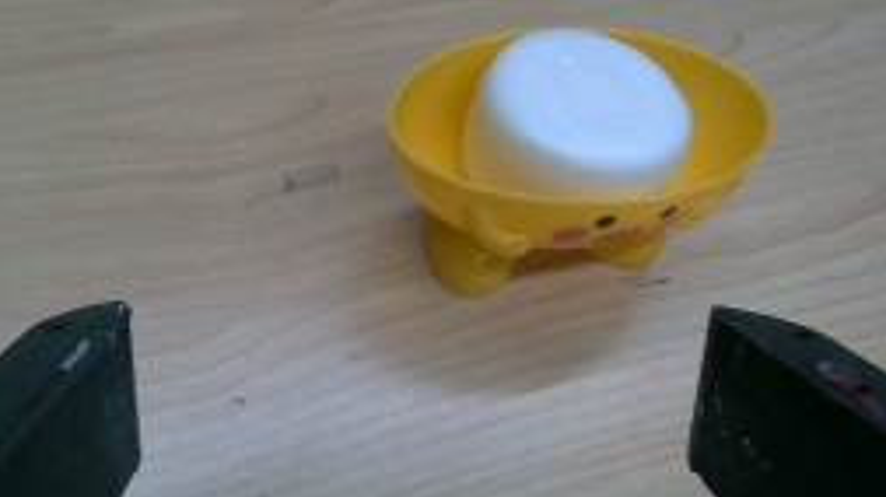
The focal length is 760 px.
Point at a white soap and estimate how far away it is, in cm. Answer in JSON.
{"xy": [572, 106], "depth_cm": 21.9}
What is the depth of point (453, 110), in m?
0.246
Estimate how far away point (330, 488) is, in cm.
21.4
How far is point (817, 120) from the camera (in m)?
0.331
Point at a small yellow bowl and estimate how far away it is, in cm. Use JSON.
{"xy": [723, 166], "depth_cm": 23.6}
